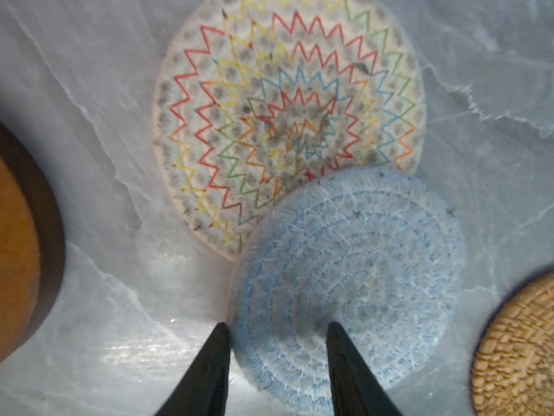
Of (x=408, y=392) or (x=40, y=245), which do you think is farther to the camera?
(x=408, y=392)

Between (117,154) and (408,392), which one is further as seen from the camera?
(408,392)

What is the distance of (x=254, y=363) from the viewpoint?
9.0 centimetres

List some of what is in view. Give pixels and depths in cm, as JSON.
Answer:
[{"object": "rattan coaster", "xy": [548, 346], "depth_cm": 12.2}, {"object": "blue-grey coaster", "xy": [350, 284], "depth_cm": 9.1}, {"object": "cream coaster", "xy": [282, 108], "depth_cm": 8.7}]

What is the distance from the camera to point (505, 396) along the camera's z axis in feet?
0.414

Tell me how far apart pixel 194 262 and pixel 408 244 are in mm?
86

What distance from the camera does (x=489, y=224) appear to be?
4.34 inches

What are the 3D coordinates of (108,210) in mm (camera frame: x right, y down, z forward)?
(-63, 1, 90)

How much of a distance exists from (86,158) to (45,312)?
57 mm

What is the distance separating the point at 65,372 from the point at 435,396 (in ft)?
0.583

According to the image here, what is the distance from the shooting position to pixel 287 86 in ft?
0.283

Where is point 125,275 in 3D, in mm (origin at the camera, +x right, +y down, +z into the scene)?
(-60, 25, 95)

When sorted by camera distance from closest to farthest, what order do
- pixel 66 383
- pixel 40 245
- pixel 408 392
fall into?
pixel 40 245 → pixel 66 383 → pixel 408 392

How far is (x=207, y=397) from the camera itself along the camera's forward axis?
0.068 m

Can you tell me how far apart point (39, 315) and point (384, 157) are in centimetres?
14.5

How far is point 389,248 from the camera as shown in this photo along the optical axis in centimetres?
9.0

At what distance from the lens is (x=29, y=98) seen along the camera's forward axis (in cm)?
8.2

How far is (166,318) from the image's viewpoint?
100mm
